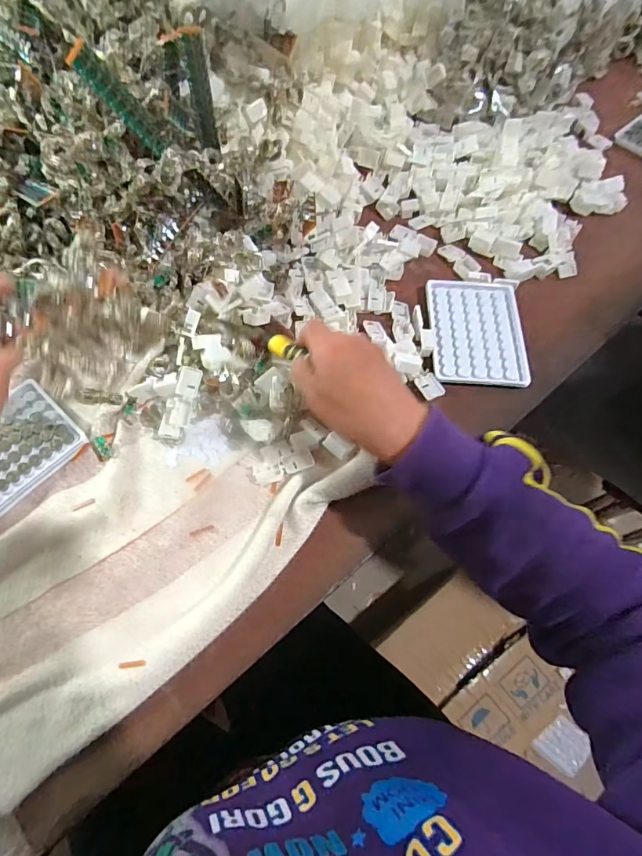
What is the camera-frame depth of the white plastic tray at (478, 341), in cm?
46.7
